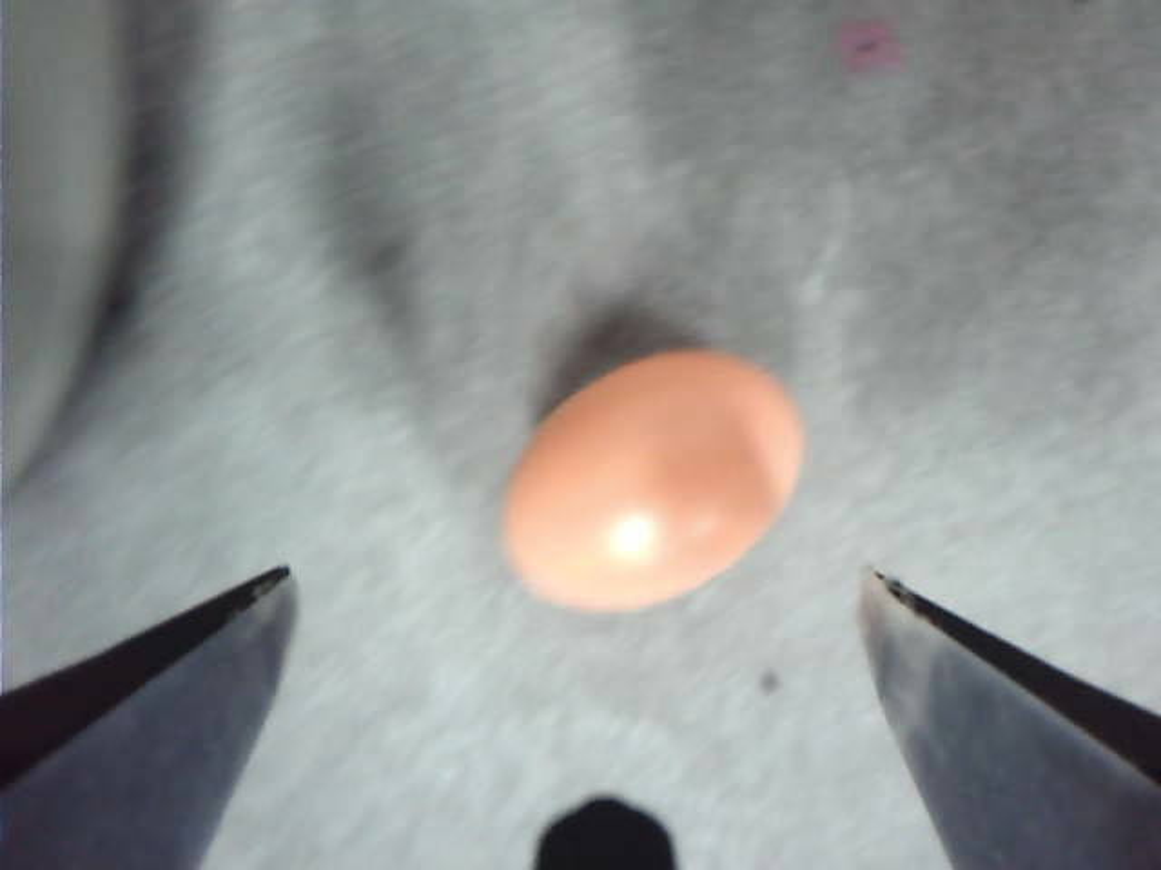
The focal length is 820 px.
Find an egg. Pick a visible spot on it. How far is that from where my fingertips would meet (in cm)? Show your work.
Where the fingertips would meet: at (601, 629), depth ~ 12.3 cm
Egg: at (659, 472), depth ~ 13.9 cm
Ahead = object depth - fingertip depth = 13.9 - 12.3 = 1.6 cm
Right of the fingertips ~ 1.0 cm
Down from the fingertips ~ -2.3 cm
Straight-line distance = sqrt(ahead**2 + right**2 + down**2) = sqrt(1.6**2 + 1.0**2 + (-2.3)**2) = 3.0 cm
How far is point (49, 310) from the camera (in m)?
0.13
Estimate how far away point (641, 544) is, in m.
0.14
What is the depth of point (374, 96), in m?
0.16
